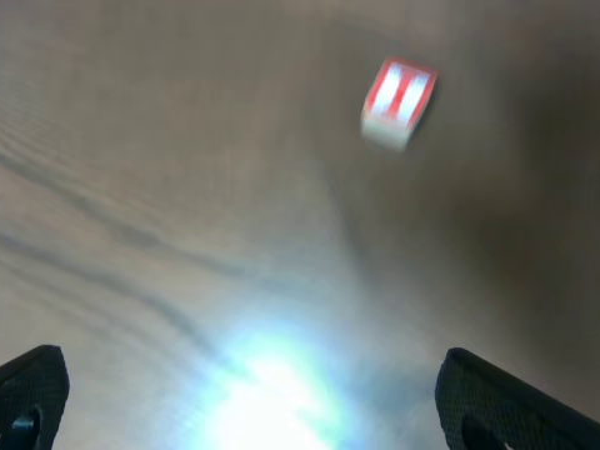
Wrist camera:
Could you tell me the side and height adjustment to line the gripper up with the red-edged block? A rough figure will do.

8 centimetres right / 4 centimetres up

How far does the camera sit from the red-edged block? A rough figure will do.

23 centimetres

